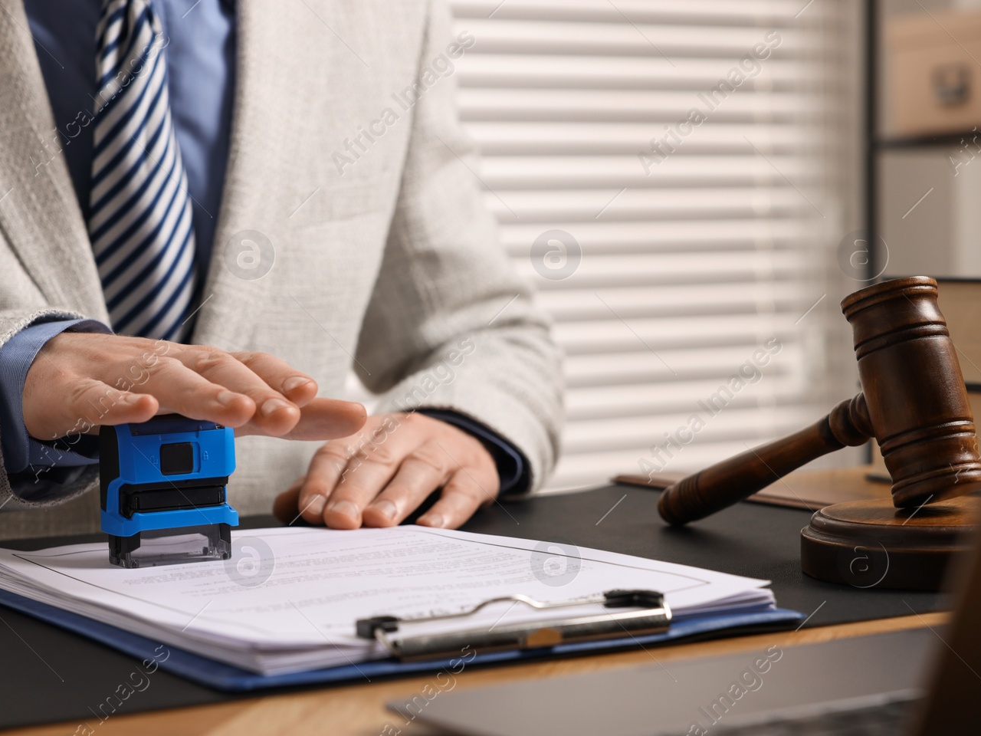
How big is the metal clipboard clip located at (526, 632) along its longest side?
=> Around 11.2 cm
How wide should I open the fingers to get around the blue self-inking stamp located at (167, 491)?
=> Around 5.2 cm
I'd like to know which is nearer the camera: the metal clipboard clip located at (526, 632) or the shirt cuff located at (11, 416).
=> The metal clipboard clip
